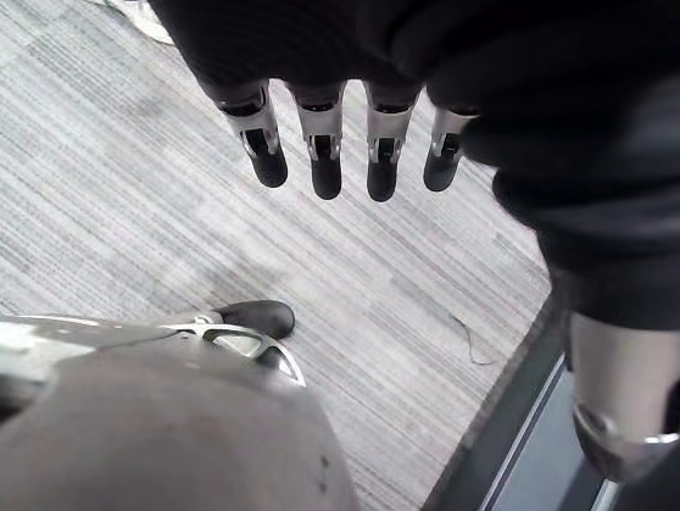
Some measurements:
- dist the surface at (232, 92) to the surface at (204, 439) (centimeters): 11.3
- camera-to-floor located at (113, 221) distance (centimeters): 56.1
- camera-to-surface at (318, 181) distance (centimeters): 18.8
